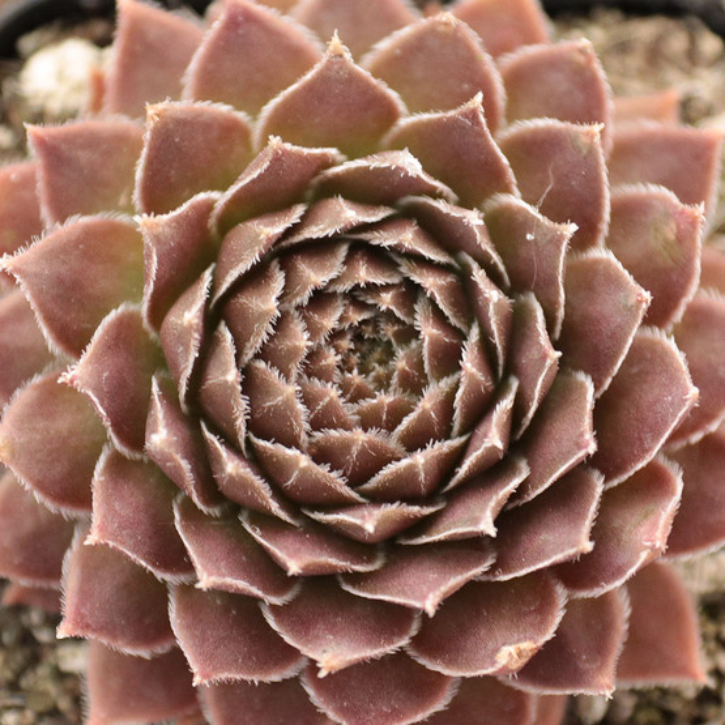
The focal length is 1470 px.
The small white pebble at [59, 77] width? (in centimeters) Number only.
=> 0.9
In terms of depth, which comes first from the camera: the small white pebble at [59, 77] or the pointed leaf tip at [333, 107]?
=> pointed leaf tip
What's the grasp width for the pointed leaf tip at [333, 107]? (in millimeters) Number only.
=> 12
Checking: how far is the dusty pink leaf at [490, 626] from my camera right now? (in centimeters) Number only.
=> 12.6
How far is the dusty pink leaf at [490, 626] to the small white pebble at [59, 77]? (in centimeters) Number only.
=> 9.1
